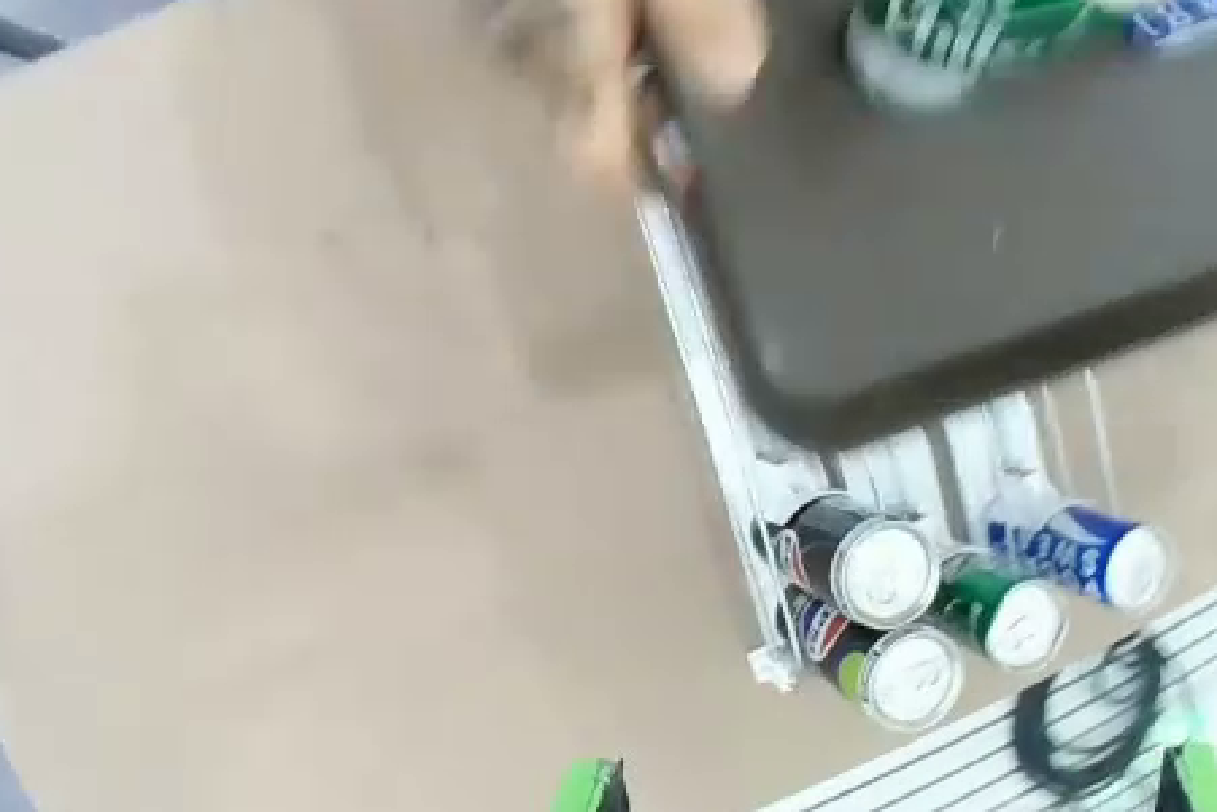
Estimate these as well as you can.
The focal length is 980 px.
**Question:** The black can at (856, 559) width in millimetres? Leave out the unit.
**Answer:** 48

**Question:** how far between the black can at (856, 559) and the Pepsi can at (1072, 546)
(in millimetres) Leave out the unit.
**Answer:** 163

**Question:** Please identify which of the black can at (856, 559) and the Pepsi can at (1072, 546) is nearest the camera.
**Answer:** black can

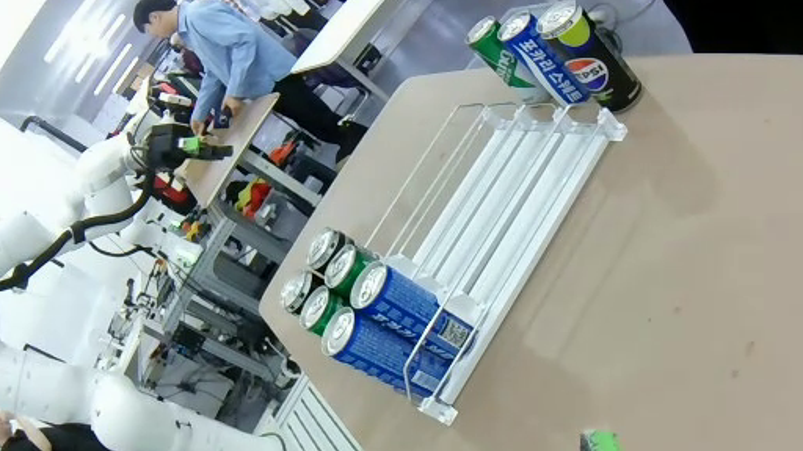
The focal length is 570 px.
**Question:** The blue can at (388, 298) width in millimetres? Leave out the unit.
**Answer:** 52

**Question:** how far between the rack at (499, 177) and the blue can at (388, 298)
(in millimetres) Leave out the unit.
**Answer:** 278

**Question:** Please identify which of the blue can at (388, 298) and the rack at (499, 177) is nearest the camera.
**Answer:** blue can

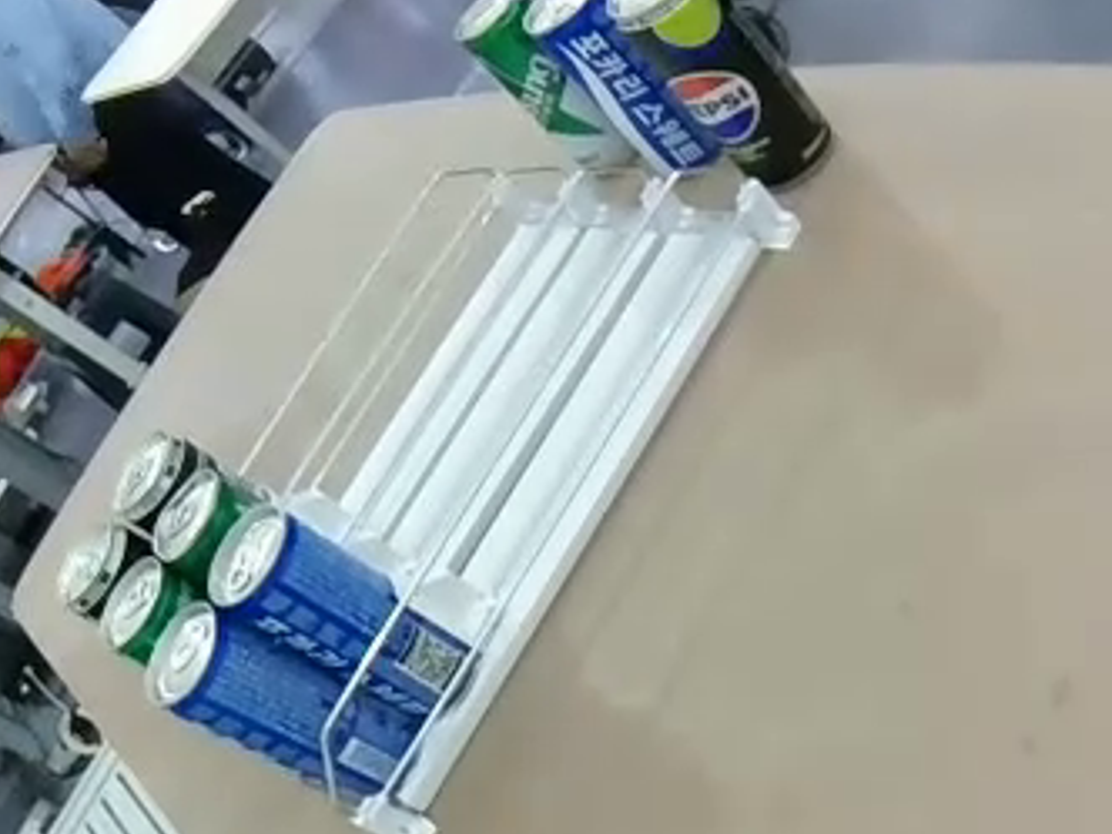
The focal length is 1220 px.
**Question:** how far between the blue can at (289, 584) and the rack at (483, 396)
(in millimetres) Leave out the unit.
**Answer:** 240

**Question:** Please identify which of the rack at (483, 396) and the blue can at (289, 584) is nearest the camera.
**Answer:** blue can

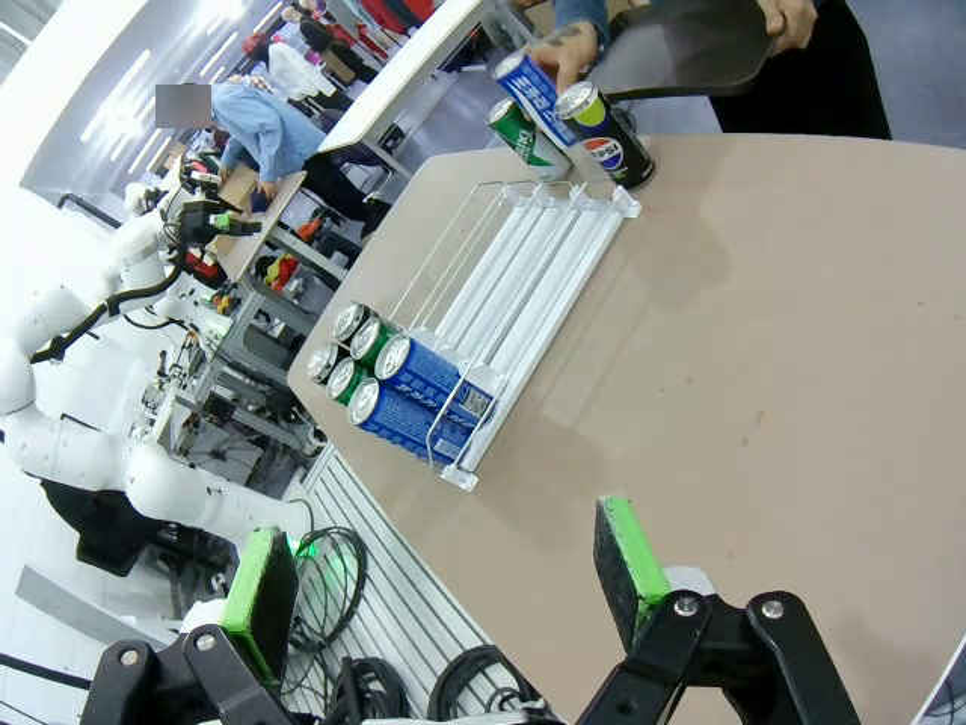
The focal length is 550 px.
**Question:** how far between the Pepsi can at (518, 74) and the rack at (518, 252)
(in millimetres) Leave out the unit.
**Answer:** 238

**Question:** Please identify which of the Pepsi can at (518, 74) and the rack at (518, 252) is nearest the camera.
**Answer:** Pepsi can

